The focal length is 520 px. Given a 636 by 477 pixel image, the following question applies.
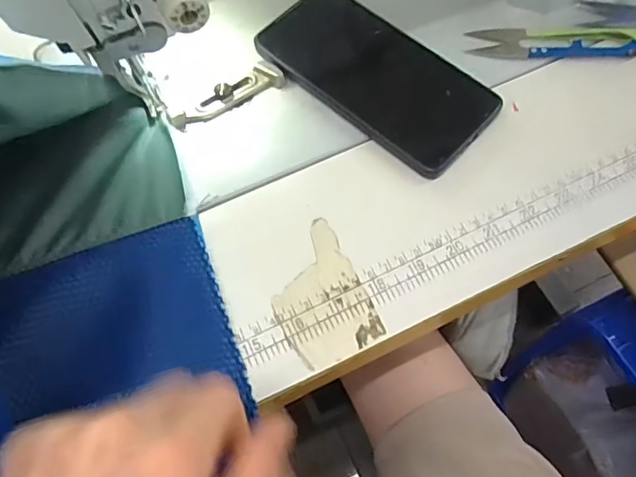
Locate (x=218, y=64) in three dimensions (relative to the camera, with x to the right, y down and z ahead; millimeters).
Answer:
(-71, -124, 378)

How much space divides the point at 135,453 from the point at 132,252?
15.7 cm

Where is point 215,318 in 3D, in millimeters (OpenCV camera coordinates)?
(-56, 44, 291)

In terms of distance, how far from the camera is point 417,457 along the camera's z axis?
41.5 centimetres

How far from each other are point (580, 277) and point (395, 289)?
2.655ft

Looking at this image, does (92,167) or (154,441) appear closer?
(154,441)

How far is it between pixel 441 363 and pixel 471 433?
6.8 cm

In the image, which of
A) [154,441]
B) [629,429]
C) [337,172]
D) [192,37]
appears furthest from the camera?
[629,429]

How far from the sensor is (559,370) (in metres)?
0.718

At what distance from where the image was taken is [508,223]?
1.010 feet

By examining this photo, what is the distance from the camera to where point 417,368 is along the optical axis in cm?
43.4

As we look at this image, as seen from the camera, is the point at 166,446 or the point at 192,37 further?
the point at 192,37

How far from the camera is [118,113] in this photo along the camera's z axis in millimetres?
355

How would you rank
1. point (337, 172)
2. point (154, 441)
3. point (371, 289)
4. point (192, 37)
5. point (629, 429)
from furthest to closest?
point (629, 429) > point (192, 37) > point (337, 172) > point (371, 289) > point (154, 441)

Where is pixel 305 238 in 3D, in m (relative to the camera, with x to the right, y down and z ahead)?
(-0.007, 0.000, 0.314)

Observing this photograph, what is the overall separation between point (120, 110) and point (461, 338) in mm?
342

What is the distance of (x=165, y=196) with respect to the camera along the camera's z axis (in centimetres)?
32.4

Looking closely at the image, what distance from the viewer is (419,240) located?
1.012ft

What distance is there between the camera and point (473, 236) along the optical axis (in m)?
0.306

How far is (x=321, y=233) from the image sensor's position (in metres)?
0.314

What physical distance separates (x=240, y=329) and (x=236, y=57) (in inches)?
7.97

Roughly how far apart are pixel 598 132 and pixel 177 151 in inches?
10.71

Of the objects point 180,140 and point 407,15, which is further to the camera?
point 407,15
